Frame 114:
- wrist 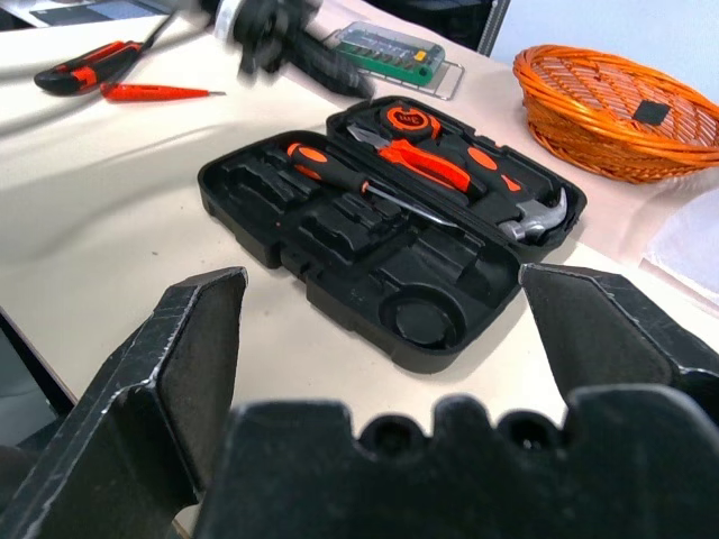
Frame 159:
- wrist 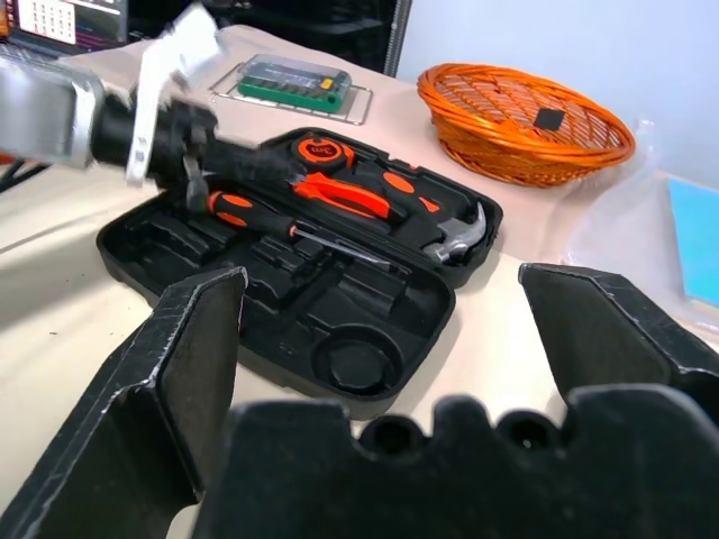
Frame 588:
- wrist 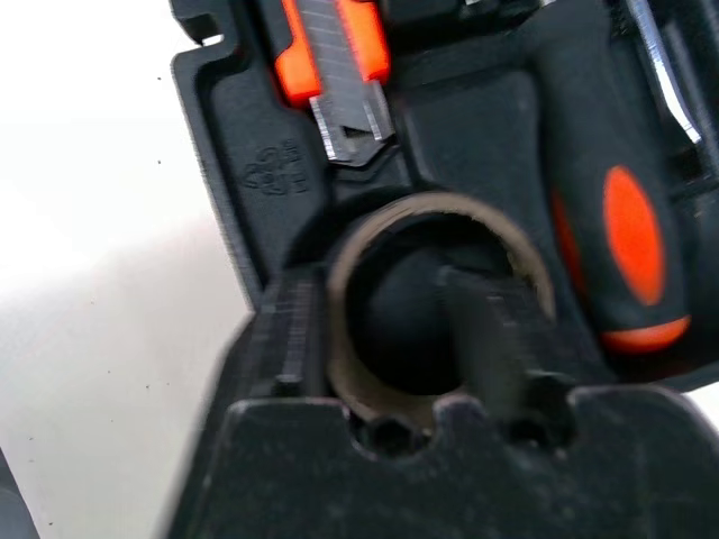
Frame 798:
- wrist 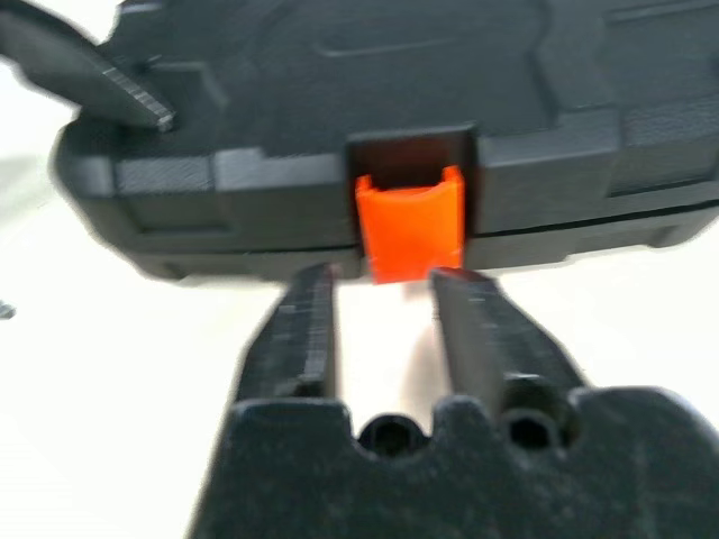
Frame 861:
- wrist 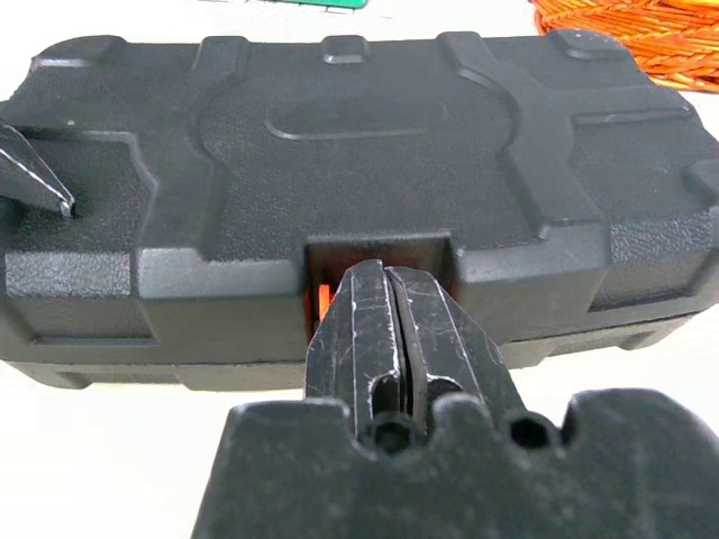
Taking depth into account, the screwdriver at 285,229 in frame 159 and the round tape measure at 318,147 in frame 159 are 143 millimeters apart.
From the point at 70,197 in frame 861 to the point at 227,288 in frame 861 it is 50 millimeters.
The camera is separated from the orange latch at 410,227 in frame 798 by 127 millimeters.
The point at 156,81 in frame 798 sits 148 millimeters from the camera.
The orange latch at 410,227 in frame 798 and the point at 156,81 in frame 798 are 100 millimeters apart.
